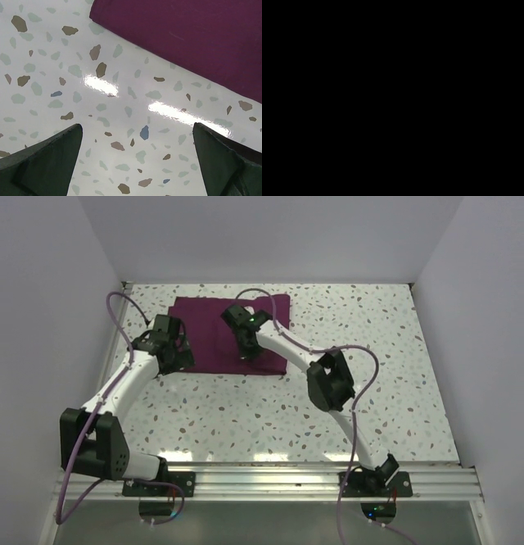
- Tell me which way, left or right, the TCP should go for the cloth at x=208, y=30.
- Right, I think.
- Along the tool's pointing axis, how far past the tip is the cloth at x=208, y=30?
- Roughly 124mm ahead of the tips.
